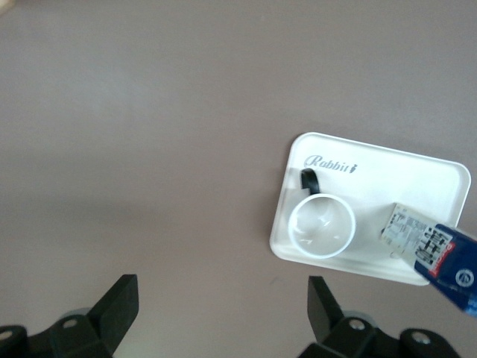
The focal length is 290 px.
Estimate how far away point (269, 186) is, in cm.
49.3
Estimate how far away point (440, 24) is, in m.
0.45
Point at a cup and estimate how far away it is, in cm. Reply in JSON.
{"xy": [322, 223], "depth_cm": 49.7}
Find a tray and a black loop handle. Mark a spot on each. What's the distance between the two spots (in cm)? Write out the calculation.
Tray: at (375, 177), depth: about 48.7 cm
Black loop handle: at (308, 175), depth: about 41.9 cm
Difference in the image plane: about 12.9 cm
Depth difference = 48.7 - 41.9 = 6.8 cm
Straight-line distance = sqrt(difference in the image plane^2 + depth difference^2) = sqrt(12.9^2 + 6.8^2) = 14.6 cm
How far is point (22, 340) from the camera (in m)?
0.10
